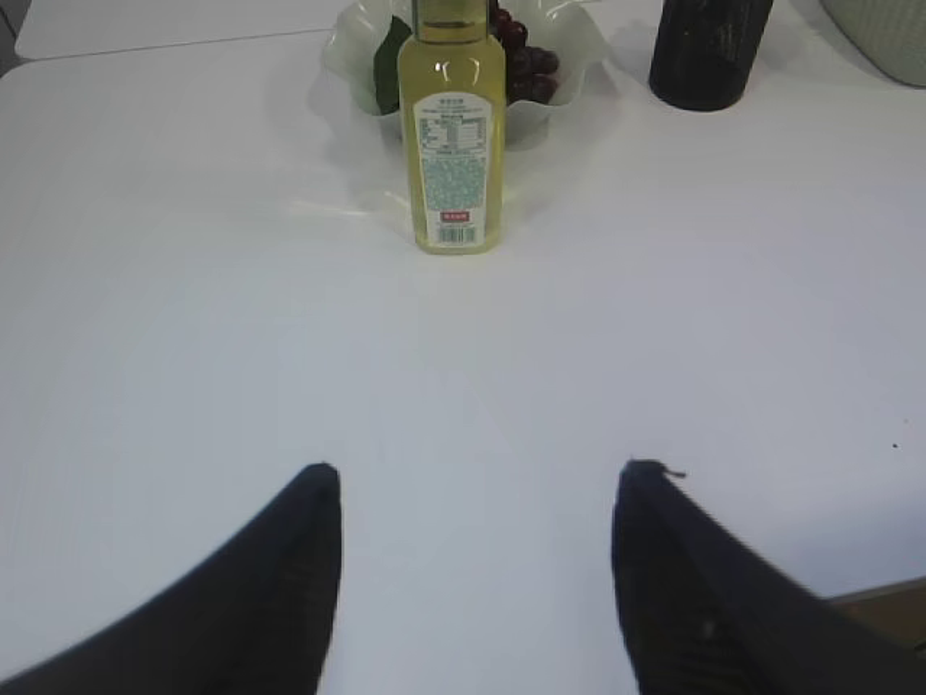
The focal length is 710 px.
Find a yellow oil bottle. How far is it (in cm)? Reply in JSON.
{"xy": [456, 144], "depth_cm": 41.6}
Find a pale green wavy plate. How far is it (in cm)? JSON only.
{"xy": [349, 42], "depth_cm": 57.6}
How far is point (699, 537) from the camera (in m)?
0.092
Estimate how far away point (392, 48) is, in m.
0.540
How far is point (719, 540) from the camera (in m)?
0.092
